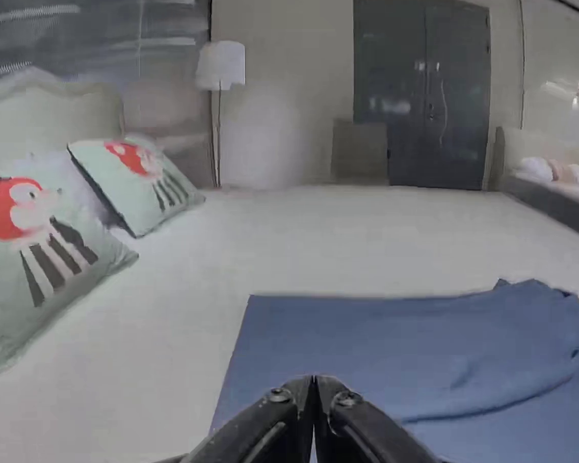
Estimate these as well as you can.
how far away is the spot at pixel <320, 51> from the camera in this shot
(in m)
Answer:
2.41
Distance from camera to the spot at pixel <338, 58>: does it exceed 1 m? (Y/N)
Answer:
Y
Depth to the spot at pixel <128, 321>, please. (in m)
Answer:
0.42
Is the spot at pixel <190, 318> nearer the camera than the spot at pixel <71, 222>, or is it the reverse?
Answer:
spot at pixel <190, 318>
